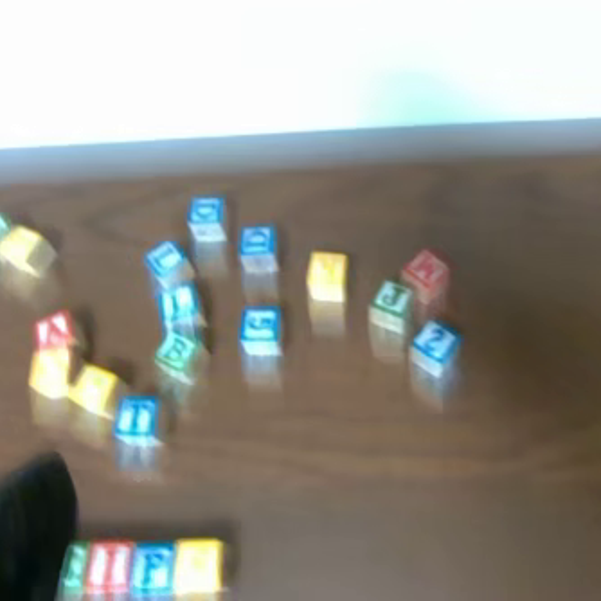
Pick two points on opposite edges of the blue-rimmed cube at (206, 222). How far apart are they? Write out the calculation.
Real size: about 4.1 cm
Endpoints: (206, 197), (206, 242)
Size in the image = 242 - 197 = 45 px
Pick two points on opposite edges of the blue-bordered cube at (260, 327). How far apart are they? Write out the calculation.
Real size: about 4.0 cm
Endpoints: (260, 306), (260, 355)
Size in the image = 355 - 306 = 49 px
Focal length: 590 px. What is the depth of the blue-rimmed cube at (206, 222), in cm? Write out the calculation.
Depth = focal length * real size / size in the image = 590 * 4.1 / 45 = 53.8 cm
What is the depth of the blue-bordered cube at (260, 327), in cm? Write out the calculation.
Depth = focal length * real size / size in the image = 590 * 4.0 / 49 = 48.2 cm
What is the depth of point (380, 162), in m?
0.587
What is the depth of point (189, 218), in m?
0.528
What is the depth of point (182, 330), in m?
0.488
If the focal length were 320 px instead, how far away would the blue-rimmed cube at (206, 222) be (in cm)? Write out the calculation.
Depth = focal length * real size / size in the image = 320 * 4.1 / 45 = 29.2 cm
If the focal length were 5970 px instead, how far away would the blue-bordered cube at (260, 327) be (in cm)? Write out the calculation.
Depth = focal length * real size / size in the image = 5970 * 4.0 / 49 = 487.3 cm
